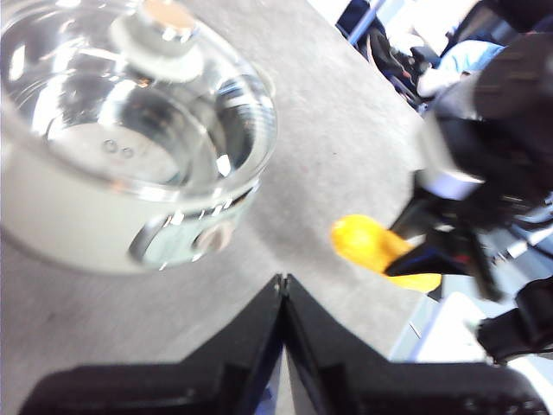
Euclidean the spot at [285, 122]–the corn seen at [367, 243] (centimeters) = 33.1
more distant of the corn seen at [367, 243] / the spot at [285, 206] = spot at [285, 206]
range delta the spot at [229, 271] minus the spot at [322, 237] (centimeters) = -10.3
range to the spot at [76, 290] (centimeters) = 33.8
